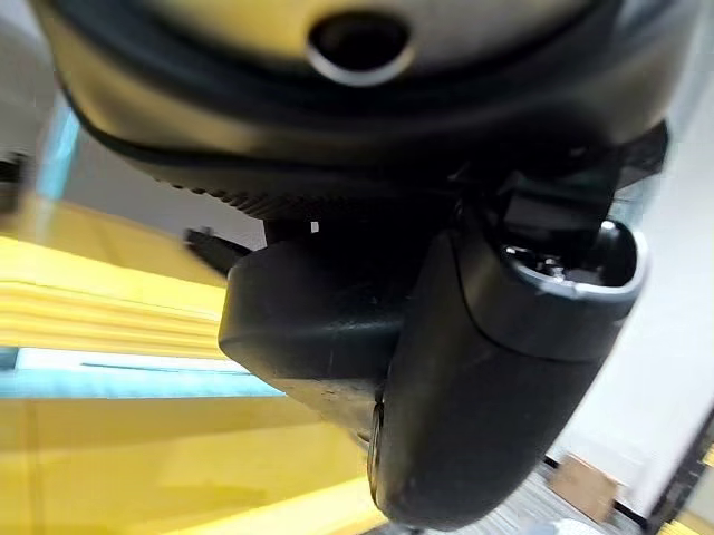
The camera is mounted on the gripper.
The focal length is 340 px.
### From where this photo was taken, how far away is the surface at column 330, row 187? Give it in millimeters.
About 63 mm from the camera.

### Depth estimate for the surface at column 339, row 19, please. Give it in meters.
0.041 m from the camera.

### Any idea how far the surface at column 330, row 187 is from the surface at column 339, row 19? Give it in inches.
It comes to 1.0 in.

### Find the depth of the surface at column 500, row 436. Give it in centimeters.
Its depth is about 7.3 cm.

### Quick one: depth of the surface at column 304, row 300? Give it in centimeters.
I'd say 9.0 cm.

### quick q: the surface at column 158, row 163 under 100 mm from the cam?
yes

